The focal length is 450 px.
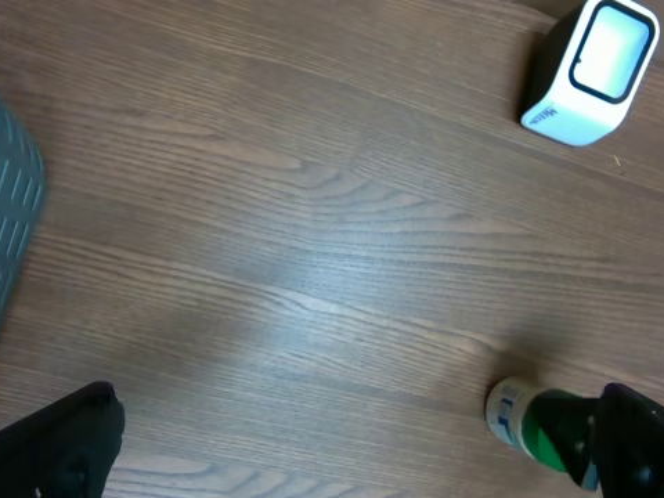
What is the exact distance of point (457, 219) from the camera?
461 mm

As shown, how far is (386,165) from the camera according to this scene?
44.9 centimetres

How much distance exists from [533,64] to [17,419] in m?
0.604

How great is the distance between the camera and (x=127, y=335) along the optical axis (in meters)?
0.384

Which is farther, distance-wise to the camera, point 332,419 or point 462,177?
point 462,177

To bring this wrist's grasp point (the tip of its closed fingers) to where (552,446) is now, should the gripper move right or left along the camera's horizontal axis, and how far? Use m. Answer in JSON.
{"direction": "right", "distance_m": 0.170}

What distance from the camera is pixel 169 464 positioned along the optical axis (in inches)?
15.04

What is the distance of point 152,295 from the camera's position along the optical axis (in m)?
0.391

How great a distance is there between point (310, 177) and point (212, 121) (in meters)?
0.103

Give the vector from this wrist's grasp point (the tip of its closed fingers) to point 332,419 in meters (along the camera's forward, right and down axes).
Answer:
(0.321, 0.000, 0.125)

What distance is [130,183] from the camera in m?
0.395

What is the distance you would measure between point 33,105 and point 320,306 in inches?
11.85

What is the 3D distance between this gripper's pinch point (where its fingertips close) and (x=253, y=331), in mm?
322

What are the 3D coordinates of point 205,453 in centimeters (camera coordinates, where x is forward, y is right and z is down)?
(38.9, -11.0, 17.7)

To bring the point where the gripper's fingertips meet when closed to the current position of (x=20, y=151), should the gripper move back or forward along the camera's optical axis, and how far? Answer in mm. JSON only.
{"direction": "forward", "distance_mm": 201}

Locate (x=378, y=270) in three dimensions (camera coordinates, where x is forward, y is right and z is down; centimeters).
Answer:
(43.8, 4.5, 2.1)

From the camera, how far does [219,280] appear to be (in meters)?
0.404

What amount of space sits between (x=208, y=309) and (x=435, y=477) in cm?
27.2

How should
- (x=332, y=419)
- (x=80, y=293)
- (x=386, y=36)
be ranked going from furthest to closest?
(x=386, y=36)
(x=332, y=419)
(x=80, y=293)

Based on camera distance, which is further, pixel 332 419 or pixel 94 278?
pixel 332 419

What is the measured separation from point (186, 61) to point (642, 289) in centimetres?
54.7

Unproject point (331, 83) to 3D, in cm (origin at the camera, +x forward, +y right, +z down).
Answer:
(44.3, 0.0, -16.3)

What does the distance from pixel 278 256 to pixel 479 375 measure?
235 mm

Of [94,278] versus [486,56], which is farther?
[486,56]

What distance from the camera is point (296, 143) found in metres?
0.430

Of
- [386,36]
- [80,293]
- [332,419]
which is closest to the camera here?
[80,293]

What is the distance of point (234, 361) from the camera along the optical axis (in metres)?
0.401
